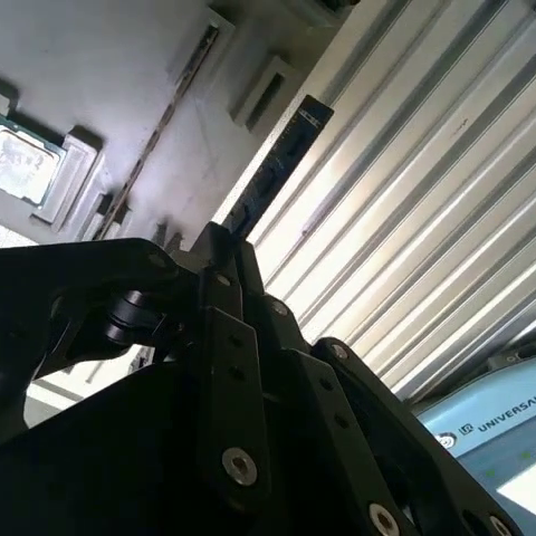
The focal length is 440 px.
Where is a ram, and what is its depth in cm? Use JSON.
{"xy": [280, 158], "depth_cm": 14.0}
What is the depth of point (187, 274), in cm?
12.1
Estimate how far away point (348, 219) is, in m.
0.265
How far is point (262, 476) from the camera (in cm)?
6.3
